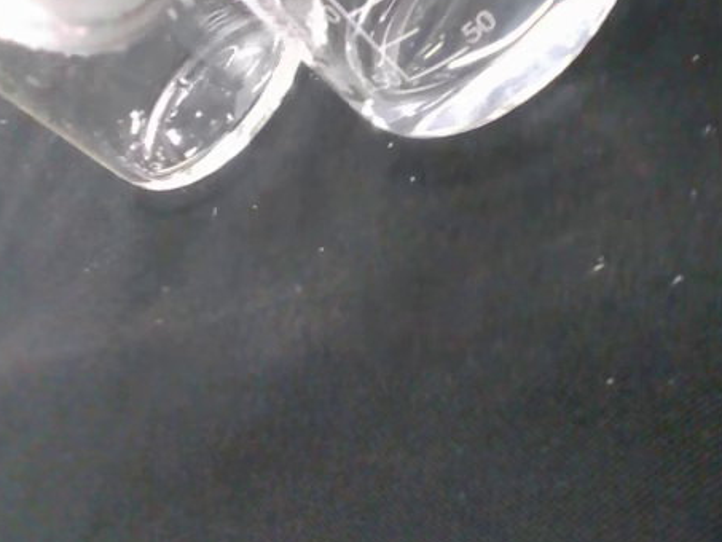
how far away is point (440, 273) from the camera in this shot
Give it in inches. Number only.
6
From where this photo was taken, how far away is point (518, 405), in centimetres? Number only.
14
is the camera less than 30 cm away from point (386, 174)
Yes
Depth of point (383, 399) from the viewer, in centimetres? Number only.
16
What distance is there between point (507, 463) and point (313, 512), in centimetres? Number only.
3
